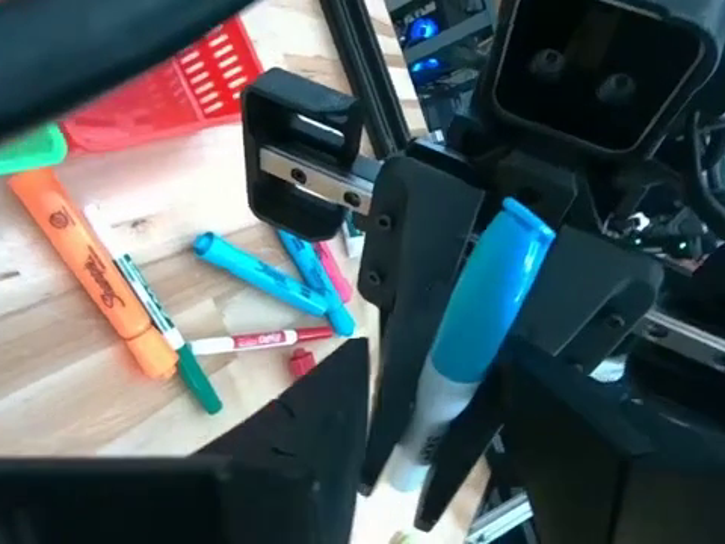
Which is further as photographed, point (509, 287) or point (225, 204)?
point (225, 204)

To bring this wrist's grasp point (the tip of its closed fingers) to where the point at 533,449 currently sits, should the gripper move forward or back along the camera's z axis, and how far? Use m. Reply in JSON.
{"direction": "back", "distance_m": 0.024}

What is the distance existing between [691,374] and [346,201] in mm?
129

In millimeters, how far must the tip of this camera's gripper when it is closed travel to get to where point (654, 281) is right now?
59

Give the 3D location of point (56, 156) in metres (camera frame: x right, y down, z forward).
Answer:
(-0.124, -0.047, 0.206)

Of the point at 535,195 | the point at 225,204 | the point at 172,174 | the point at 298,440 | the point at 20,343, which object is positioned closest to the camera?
the point at 298,440

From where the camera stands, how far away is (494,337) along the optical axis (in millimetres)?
92

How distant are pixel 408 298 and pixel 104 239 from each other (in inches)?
8.37

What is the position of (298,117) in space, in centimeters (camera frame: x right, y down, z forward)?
(-2.1, -5.0, 16.1)

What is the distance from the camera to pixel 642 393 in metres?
0.155

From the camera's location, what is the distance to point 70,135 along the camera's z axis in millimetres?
217

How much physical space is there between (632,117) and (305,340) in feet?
0.985

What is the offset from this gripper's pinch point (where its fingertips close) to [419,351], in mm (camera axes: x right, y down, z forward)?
(-4, -1, 6)

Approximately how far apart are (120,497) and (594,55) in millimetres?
130

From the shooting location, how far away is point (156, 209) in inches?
12.12

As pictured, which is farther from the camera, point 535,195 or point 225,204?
point 225,204

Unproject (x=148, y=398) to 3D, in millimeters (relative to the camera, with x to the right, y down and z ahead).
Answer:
(-117, 70, 275)

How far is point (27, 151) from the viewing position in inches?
7.86

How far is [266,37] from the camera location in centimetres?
44.3

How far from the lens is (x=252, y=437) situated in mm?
64

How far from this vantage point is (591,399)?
0.236ft

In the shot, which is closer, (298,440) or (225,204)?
(298,440)

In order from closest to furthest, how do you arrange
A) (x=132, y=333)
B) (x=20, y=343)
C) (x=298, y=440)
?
(x=298, y=440)
(x=20, y=343)
(x=132, y=333)

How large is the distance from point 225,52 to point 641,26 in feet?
0.942

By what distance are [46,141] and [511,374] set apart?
20.7 cm

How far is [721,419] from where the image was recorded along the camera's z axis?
5.87 inches

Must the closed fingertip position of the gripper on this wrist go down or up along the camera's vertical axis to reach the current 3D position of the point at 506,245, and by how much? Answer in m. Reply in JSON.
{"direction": "up", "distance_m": 0.025}
